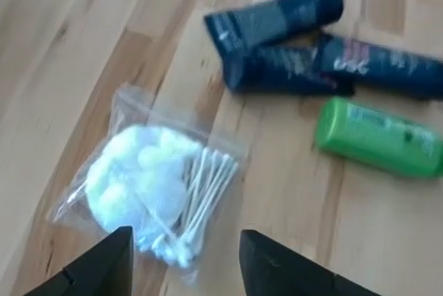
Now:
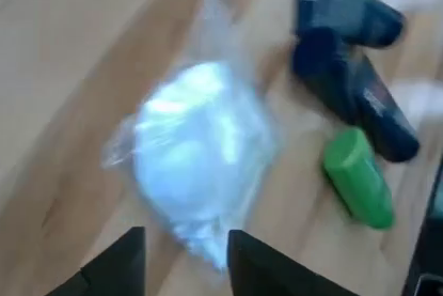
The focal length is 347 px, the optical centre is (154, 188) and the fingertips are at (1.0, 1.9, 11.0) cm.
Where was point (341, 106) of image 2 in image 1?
[310, 88]
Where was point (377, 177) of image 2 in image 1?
[393, 130]
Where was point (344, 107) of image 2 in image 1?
[314, 87]
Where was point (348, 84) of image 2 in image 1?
[300, 70]
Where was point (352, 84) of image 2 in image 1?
[311, 66]
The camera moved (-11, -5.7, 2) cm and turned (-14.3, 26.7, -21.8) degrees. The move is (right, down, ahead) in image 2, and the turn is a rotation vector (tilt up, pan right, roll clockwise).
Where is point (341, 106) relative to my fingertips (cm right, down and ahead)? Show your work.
Same point in image 1: (310, 88)
Lens distortion: small
Corrected for the turn = (310, 88) rotated by (14.3, -26.7, 21.8) degrees = (188, 40)
Shift in x = 188 - 341 = -153 px
Pixels from centre = 188 - 154 = 34 px
Depth = (focal length * move right - pixels from centre * move ahead) / shift = (347 * (-11) - 34 * 2) / (-153) = (-3817 - 68) / (-153) = -3885 / (-153) = 25.4 cm
Right of the camera = (x - centre x) * depth / focal length = (341 - 154) * 25.4 / 347 = 13.7 cm
Down from the camera = (y - centre y) * depth / focal length = (106 - 188) * 25.4 / 347 = -6.0 cm
Offset = (right, down, depth) - fingertips = (13.7, -6.0, 25.4) - (1.0, 1.9, 11.0) = (12.7, -7.9, 14.4) cm
Between the fingers? no
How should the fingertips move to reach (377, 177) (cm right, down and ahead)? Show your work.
Same point in image 1: (393, 130)
Lens distortion: small
Corrected for the turn = (393, 130) rotated by (14.3, -26.7, 21.8) degrees = (228, 110)
Shift in x = 228 - 377 = -149 px
Pixels from centre = 228 - 154 = 74 px
Depth = (focal length * move right - pixels from centre * move ahead) / shift = (347 * (-11) - 74 * 2) / (-149) = (-3817 - 148) / (-149) = -3965 / (-149) = 26.6 cm
Right of the camera ~ 17.3 cm
Down from the camera ~ -0.8 cm
Offset = (right, down, depth) - fingertips = (17.3, -0.8, 26.6) - (1.0, 1.9, 11.0) = (16.3, -2.7, 15.6) cm
Between the fingers? no
